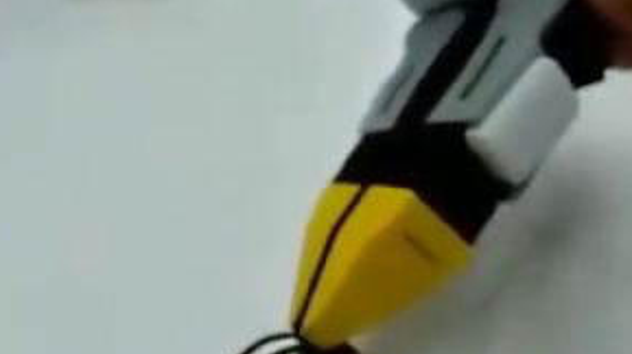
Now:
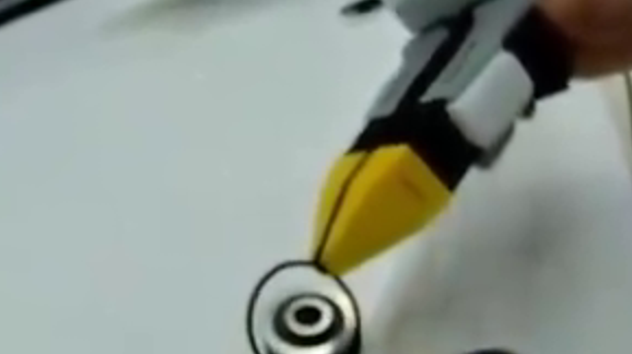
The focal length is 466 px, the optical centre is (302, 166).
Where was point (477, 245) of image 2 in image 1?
[517, 257]
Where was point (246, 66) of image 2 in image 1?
[218, 32]
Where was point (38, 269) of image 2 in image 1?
out of view
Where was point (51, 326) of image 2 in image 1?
out of view
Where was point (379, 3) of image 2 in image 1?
out of view
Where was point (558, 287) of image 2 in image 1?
[619, 310]
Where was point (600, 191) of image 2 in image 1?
out of view
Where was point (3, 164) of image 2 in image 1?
out of view
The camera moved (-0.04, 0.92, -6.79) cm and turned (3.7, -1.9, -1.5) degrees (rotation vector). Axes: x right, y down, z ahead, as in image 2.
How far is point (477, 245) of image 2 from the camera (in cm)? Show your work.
Same point in image 1: (517, 257)
Lens distortion: too large to triangulate
Depth ~ 24.7 cm
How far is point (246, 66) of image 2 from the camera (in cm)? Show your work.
Same point in image 1: (218, 32)
Lens distortion: small
With the camera's turn undone = (218, 32) rotated by (-3.7, 1.9, 1.5) degrees = (238, 63)
Disparity in x = 238 - 246 = -8 px, too small to triangulate
Depth ~ 50.2 cm
